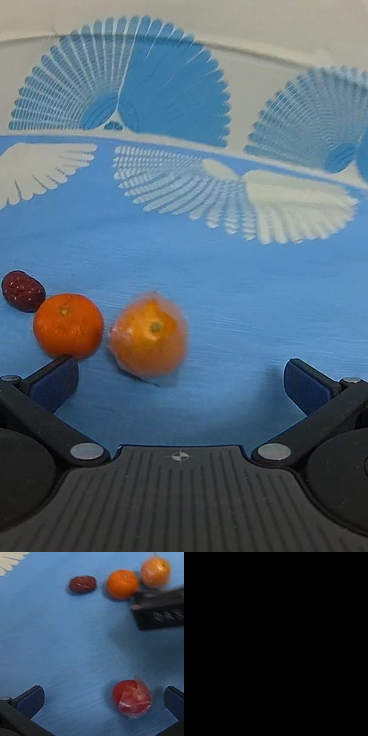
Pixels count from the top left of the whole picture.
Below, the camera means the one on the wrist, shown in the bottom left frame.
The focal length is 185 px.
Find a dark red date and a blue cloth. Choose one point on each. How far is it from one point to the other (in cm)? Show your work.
Dark red date: at (82, 584), depth ≈ 20.5 cm
Blue cloth: at (12, 638), depth ≈ 18.7 cm
Gap across the image ≈ 10.0 cm
Depth gap = 20.5 − 18.7 = 1.8 cm
Distance = √(gap across the image² + depth gap²) = √(10.0² + 1.8²) = 10.2 cm
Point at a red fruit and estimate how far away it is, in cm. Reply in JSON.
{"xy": [131, 698], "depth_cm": 13.2}
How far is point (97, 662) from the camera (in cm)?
17.1
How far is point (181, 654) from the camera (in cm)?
17.2
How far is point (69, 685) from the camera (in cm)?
16.0
